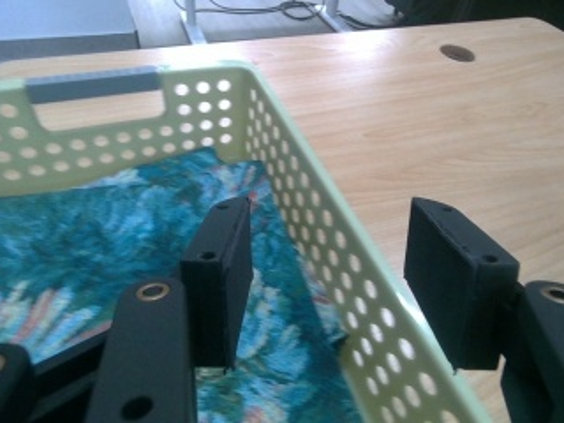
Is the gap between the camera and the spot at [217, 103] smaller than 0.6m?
yes
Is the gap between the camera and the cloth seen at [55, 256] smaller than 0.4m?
yes
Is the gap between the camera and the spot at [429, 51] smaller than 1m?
yes
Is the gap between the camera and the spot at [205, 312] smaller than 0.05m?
no
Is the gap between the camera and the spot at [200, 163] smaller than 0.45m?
yes
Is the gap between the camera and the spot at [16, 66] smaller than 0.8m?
yes
